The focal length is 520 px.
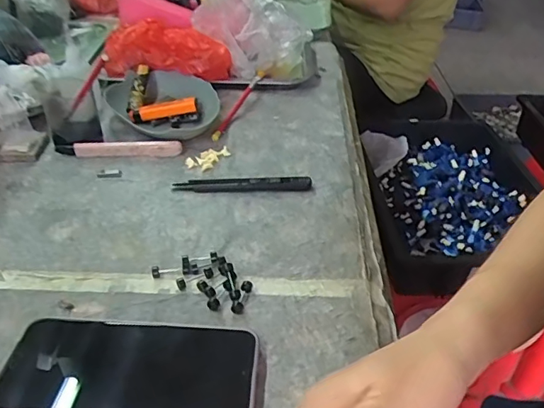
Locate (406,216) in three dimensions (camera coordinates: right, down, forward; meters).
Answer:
(0.232, 0.021, 0.887)

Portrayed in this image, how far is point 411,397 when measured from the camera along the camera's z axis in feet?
0.737

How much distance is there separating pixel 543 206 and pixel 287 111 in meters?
0.373

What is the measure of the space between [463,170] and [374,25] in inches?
15.39

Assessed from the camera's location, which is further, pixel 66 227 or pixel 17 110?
pixel 17 110

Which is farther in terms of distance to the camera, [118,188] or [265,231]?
[118,188]

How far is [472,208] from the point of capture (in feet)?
2.901

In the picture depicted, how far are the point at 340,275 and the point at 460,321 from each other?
171 mm

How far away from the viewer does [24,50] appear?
28.39 inches

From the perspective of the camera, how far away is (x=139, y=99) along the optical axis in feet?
2.146

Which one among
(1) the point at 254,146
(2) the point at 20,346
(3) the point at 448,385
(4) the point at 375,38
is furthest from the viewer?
(4) the point at 375,38

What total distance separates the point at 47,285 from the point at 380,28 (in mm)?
943

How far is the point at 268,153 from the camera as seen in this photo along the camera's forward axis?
57.5 centimetres

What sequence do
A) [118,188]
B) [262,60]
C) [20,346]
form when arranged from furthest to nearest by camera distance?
1. [262,60]
2. [118,188]
3. [20,346]

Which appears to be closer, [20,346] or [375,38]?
[20,346]

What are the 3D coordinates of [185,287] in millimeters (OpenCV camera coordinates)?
(-69, 66, 408)

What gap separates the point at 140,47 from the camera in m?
0.685

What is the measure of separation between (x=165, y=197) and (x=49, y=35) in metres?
0.560

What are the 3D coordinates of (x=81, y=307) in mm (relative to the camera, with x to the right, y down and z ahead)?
(-145, 78, 392)

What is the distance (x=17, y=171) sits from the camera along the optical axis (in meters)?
0.548

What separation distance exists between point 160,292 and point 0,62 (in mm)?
403

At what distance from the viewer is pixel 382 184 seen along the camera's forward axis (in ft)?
3.069

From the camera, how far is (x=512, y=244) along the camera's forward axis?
31.1cm
